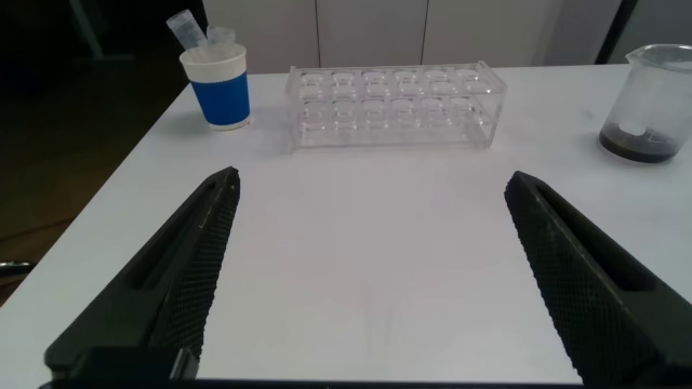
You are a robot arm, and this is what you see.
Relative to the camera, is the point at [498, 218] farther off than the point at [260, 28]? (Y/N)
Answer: N
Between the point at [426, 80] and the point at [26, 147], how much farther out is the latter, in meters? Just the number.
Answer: 1.509
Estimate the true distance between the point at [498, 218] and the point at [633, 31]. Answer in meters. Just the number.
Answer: 1.710
